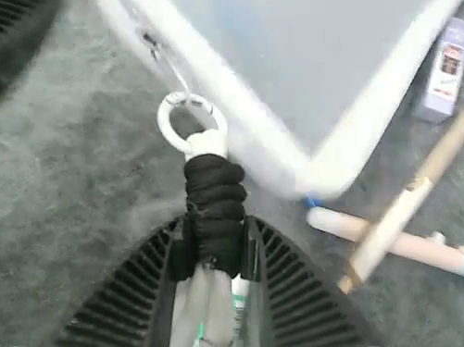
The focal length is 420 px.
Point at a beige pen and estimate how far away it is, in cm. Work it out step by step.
Location: (381, 235)
Endpoints: (402, 190), (421, 204)
Size in pixels = √((421 − 402)² + (204 − 190)²) = 24 px
Physical size ≈ 1.2 cm
Distance = focal length × physical size / size in pixels = 420 × 1.2 / 24 = 21.0 cm
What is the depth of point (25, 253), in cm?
20.6
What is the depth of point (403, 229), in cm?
21.9
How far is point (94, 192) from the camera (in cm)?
21.5
